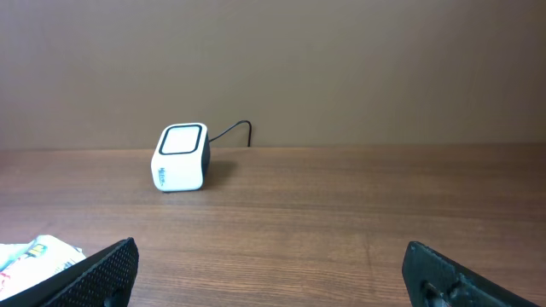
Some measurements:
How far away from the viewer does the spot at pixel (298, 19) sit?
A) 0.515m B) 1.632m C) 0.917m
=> A) 0.515m
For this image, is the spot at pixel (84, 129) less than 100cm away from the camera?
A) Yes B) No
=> A) Yes
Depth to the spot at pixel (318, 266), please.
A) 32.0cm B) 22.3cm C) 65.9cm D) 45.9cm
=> A) 32.0cm
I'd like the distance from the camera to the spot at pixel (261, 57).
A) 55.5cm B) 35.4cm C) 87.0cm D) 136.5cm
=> A) 55.5cm
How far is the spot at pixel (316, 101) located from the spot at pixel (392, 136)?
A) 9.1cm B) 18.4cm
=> B) 18.4cm
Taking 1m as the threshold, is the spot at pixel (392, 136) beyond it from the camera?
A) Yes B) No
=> B) No
